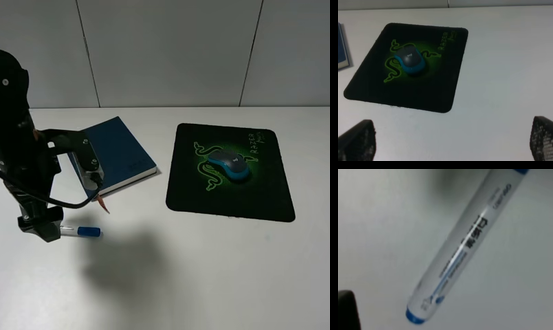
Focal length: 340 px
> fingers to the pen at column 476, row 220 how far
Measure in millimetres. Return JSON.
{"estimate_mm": 57}
